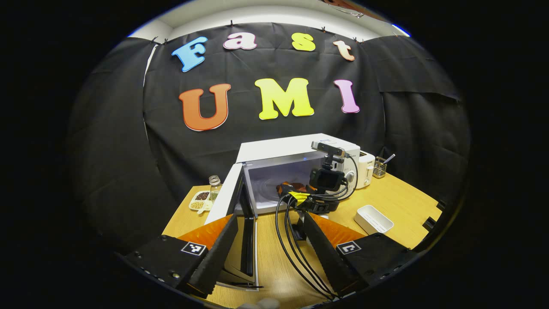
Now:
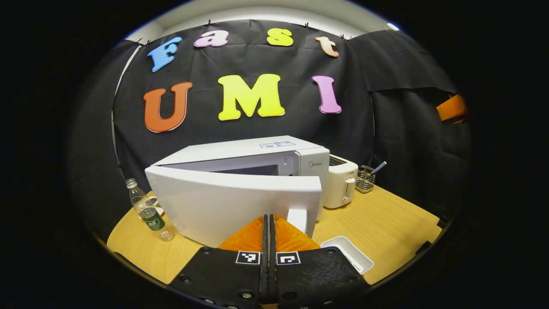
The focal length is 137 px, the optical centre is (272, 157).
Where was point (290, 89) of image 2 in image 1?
[316, 92]
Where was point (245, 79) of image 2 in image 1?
[278, 83]
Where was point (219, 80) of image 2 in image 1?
[256, 83]
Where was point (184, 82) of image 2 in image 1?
[221, 83]
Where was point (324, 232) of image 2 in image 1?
[354, 205]
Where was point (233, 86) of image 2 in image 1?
[269, 88]
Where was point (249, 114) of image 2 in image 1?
[285, 114]
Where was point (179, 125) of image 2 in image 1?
[222, 124]
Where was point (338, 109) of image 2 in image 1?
[356, 109]
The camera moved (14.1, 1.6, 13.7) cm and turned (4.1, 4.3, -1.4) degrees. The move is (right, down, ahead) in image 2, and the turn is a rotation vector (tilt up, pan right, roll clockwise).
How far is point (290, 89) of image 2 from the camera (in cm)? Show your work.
Match in image 1: (316, 92)
Lens distortion: too large to triangulate
Depth ≈ 68.2 cm
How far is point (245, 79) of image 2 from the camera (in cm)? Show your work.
Match in image 1: (278, 83)
Lens distortion: too large to triangulate
Depth ≈ 61.5 cm
